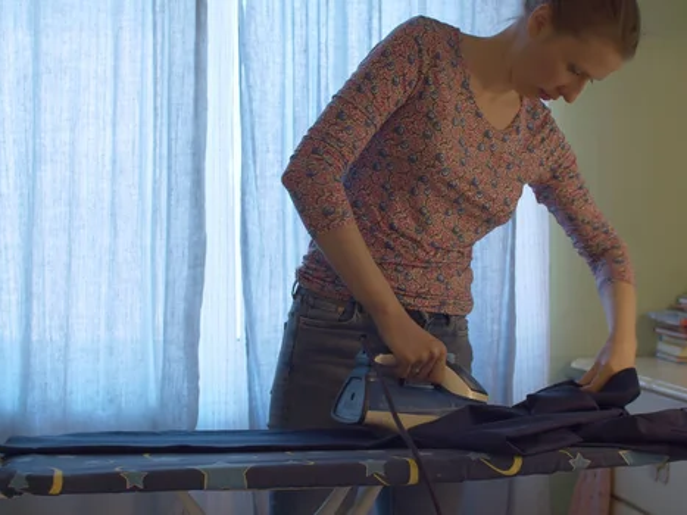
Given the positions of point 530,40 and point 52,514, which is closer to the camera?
point 530,40

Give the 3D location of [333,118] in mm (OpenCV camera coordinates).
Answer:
(-12, -165, 1152)

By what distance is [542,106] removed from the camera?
1.34m

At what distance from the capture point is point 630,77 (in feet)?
7.51

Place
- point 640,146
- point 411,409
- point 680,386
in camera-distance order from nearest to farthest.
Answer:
point 411,409
point 680,386
point 640,146

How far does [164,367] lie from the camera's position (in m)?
1.94

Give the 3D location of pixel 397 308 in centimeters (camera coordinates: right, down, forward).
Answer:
(6, 6, 112)

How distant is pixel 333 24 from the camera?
2.04 m

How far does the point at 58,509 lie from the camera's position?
6.37 feet

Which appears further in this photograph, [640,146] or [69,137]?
[640,146]

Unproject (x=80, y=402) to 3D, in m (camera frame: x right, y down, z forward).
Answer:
(-0.53, 0.29, 1.95)

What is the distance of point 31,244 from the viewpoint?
74.4 inches

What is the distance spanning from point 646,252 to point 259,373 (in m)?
0.98

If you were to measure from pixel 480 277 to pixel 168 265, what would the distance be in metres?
0.67

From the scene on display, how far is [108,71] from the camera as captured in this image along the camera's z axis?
192 cm

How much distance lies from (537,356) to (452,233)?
1029 mm

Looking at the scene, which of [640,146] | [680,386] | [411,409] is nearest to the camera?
[411,409]

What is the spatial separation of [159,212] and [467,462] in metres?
1.13

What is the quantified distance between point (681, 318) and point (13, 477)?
169cm

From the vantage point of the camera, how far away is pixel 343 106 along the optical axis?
1159mm

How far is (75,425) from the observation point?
194 cm

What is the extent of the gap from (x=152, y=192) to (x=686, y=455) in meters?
1.21

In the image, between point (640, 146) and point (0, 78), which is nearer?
point (0, 78)
